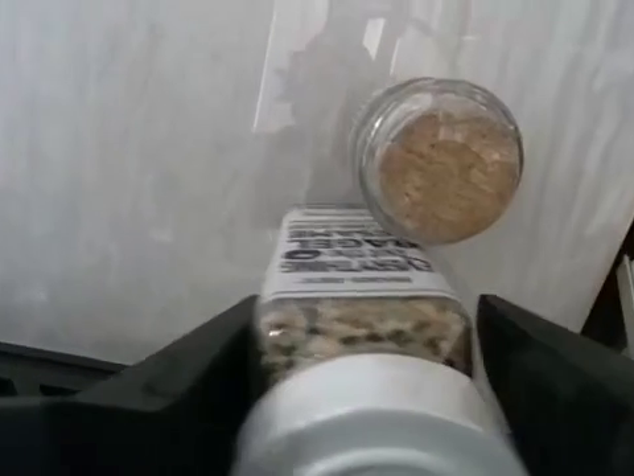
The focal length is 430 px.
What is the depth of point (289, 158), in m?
0.154
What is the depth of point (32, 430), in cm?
3.4
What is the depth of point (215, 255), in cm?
16.5
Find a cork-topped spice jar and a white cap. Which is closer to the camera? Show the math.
Cork-topped spice jar: at (436, 150), depth ≈ 9.5 cm
White cap: at (378, 414), depth ≈ 5.9 cm
Comparison: 5.9 < 9.5
Closer to the camera: white cap
